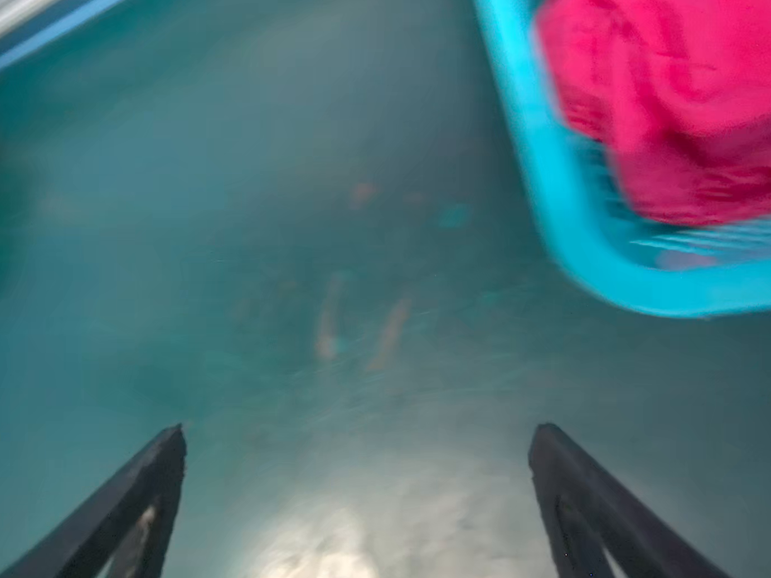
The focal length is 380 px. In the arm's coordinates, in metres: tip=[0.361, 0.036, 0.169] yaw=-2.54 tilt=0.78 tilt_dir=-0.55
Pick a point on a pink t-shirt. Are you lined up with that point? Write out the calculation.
Pink t-shirt: at (712, 69)
Spot straight below the gripper: (438, 382)
Gap right in the image ~ 0.144 m
Gap up in the image ~ 0.143 m
Image right, in the arm's axes = (cos(yaw), sin(yaw)) = (cos(-2.54), sin(-2.54)) = (-0.824, -0.566)
Image up, in the arm's axes = (-sin(yaw), cos(yaw)) = (0.566, -0.824)
Move = gap right * image right + gap up * image up = 0.144 * (-0.824, -0.566) + 0.143 * (0.566, -0.824) = (-0.038, -0.199) m
Target = tip + move = (0.361, 0.036) + (-0.038, -0.199) = (0.323, -0.163) m
Distance to move = sqrt((-0.038)**2 + (-0.199)**2) = 0.203 m
Lined up (within 0.02 m)? 0.203 >= 0.02, so no
